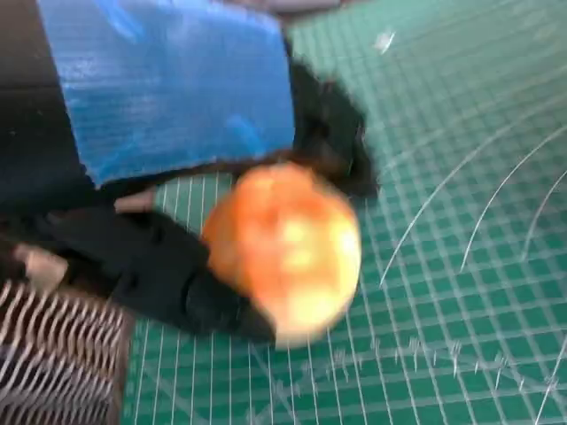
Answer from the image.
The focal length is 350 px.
The camera is separated from the spot at (x=483, y=158) by 0.17 m.
The camera is separated from the spot at (x=388, y=250) by 0.17 m.
The camera is separated from the spot at (x=407, y=145) by 0.19 m.
The camera is separated from the spot at (x=429, y=136) by 0.19 m.
The camera is separated from the spot at (x=413, y=243) by 0.16 m.
The camera is separated from the spot at (x=280, y=376) by 0.15 m.
